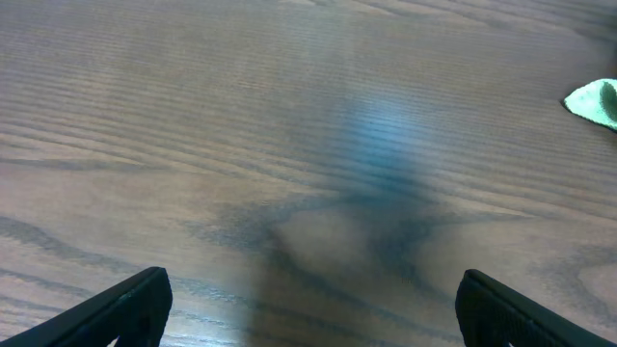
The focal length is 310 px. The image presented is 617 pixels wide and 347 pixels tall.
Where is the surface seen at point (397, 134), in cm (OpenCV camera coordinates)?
(6.4, -2.9, 23.1)

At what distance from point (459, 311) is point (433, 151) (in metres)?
0.15

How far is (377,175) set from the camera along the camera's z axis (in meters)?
0.22

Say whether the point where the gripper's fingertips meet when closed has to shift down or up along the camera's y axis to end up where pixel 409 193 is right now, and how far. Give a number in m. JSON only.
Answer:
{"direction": "up", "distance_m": 0.021}

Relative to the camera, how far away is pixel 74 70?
247mm

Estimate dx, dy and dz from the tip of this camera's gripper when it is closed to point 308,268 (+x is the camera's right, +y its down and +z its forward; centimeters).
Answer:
(-0.1, 2.3, 9.5)

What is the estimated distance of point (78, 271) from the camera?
0.609 ft

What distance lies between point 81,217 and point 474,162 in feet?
0.88

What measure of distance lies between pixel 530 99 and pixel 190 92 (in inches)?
10.60

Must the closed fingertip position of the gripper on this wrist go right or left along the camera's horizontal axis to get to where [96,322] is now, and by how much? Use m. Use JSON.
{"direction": "left", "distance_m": 0.044}

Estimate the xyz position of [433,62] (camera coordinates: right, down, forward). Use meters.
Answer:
(0.103, -0.094, 0.261)

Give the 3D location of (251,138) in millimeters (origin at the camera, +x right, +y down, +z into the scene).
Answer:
(-43, -26, 226)

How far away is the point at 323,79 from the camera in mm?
250

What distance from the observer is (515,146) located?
230mm

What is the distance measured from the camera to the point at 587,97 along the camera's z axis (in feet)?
0.81

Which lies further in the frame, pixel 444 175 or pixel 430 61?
pixel 430 61

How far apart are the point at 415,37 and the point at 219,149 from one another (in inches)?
7.62

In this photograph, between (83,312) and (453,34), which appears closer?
(83,312)

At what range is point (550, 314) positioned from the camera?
65 millimetres

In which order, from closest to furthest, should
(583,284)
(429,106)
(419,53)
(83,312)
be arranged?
1. (83,312)
2. (583,284)
3. (429,106)
4. (419,53)

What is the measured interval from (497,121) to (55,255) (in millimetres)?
316

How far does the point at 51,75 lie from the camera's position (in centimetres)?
24.4

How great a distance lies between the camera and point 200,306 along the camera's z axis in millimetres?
180

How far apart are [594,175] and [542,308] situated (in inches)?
8.57

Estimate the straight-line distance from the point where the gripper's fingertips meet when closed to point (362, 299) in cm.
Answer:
10.2

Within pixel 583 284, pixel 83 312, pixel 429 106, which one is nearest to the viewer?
pixel 83 312

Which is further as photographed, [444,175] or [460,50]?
[460,50]
